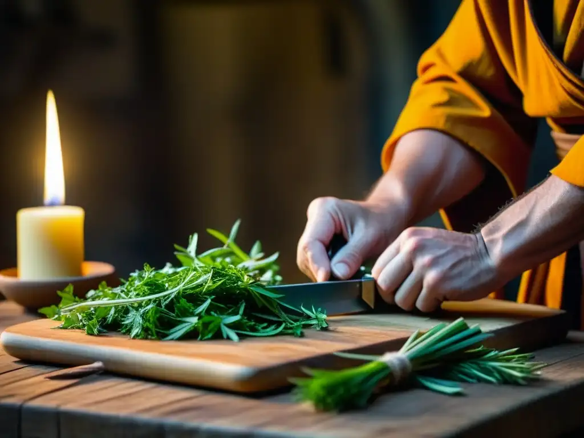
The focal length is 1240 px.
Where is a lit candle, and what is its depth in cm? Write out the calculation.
Pixel: (51, 220)
Endpoints: (48, 278), (51, 92)
Span in pixels = √((51 − 48)² + (278 − 92)²) = 186 px
Real span ≈ 16.0 cm
Depth = focal length × real span ÷ span in pixels = 1240 × 16.0 ÷ 186 = 106.7 cm
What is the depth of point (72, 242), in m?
1.072
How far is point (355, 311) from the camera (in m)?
0.977
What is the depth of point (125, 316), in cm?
90.0
